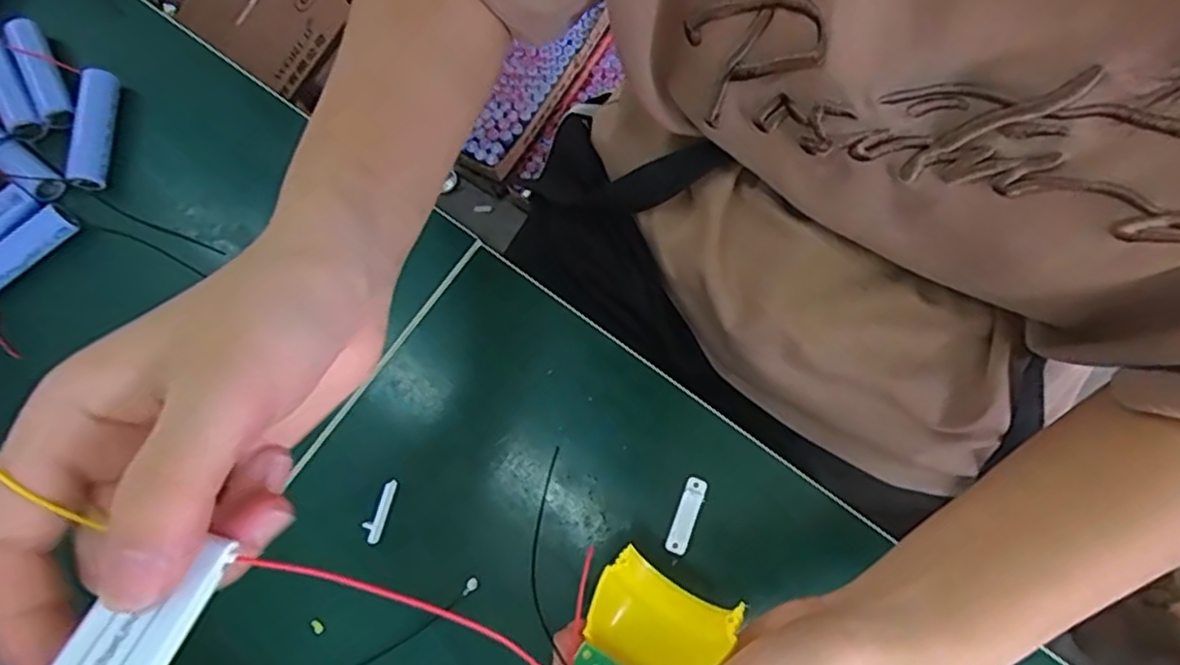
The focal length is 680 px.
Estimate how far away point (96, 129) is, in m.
0.366
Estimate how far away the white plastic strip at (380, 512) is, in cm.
33.7
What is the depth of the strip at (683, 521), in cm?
33.7
